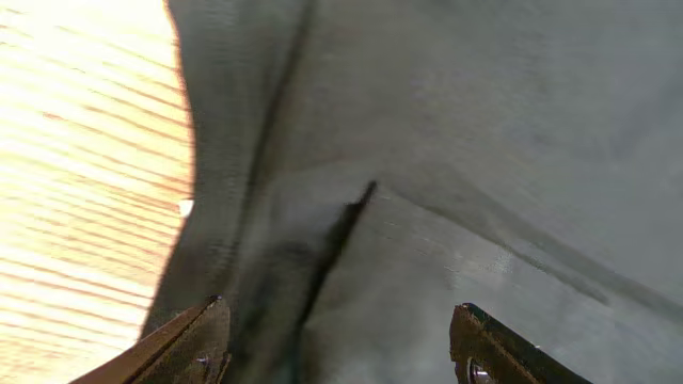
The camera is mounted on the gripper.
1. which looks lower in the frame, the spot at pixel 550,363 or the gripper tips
the spot at pixel 550,363
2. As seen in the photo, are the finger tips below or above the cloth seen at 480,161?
below
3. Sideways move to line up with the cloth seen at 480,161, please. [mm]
right by 68 millimeters
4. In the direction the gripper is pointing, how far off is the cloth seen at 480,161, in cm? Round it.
9 centimeters
